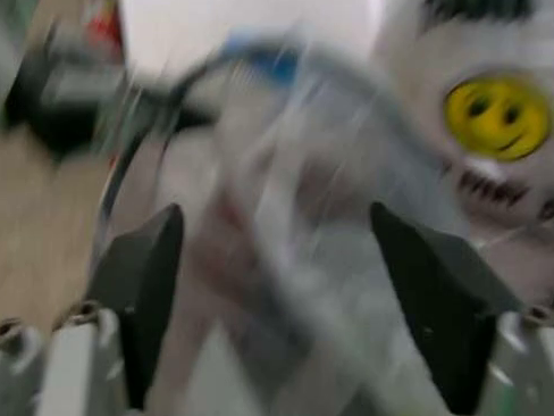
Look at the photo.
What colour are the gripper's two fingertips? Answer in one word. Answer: Black
Need depth of the spot at pixel (x=473, y=72) from the camera. Answer: about 41.7 centimeters
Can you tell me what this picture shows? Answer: A blurry view past two gripper fingers shows crumpled, translucent plastic with a dark curved rim around it, and a plastic bag printed with a smiley face to the right.
How far back from the lens is the yellow smiley at pixel (x=498, y=116)? Answer: about 39.7 centimeters
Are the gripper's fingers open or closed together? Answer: The gripper's fingers are open, with a wide gap between them.
Based on this photo, what's the distance between the spot at pixel (x=53, y=232) and the yellow smiley at pixel (x=498, y=116)? Answer: about 94.7 centimeters
